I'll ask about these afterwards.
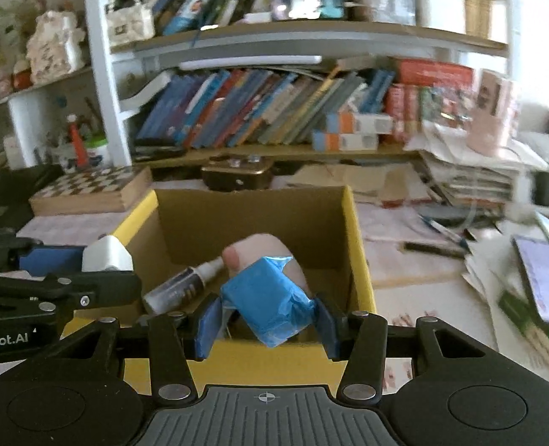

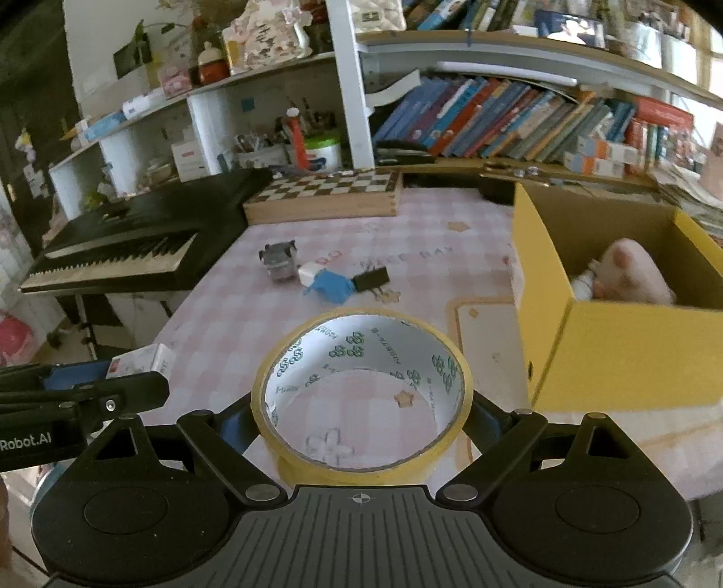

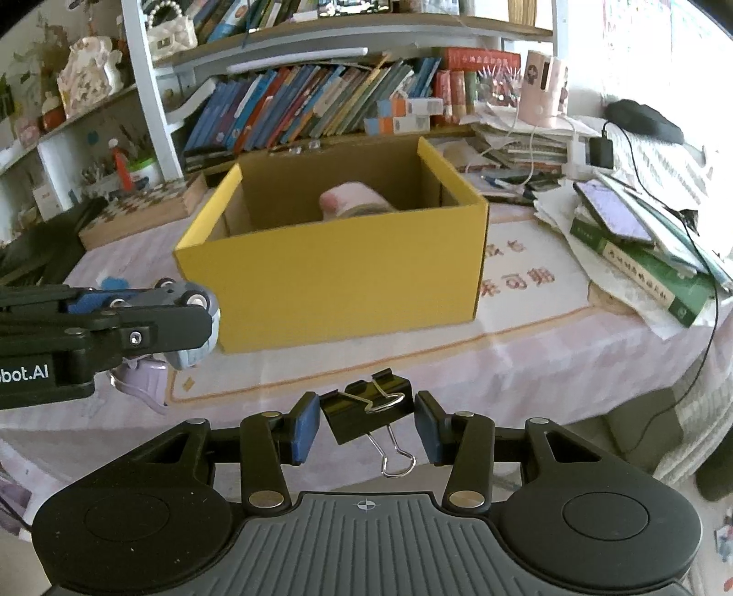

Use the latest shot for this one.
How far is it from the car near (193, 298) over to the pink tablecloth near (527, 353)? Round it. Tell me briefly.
~10 in
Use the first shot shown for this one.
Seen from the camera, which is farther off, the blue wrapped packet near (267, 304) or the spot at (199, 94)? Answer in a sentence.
The spot at (199, 94) is deeper.
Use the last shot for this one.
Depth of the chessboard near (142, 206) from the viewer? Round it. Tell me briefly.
21 in.
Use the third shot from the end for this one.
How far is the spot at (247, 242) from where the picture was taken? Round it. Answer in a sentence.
That's 13 in.
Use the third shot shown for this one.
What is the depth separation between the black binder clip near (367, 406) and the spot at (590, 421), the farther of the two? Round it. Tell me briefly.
Something like 31 in.
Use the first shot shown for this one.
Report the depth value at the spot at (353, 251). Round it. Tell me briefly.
10 in.
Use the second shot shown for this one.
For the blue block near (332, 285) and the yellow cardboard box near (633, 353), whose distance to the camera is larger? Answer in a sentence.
It's the blue block.
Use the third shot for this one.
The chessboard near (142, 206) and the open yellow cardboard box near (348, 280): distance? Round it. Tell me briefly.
Looks like 21 in.
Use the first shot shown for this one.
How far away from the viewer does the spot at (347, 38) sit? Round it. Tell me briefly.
25 in, roughly.
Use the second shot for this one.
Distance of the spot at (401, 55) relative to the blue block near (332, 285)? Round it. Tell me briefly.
About 27 in apart.
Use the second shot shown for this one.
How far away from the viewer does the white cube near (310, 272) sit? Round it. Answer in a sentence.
I'd estimate 16 in.
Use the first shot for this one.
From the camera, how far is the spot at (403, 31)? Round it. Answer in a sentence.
The depth is 21 in.
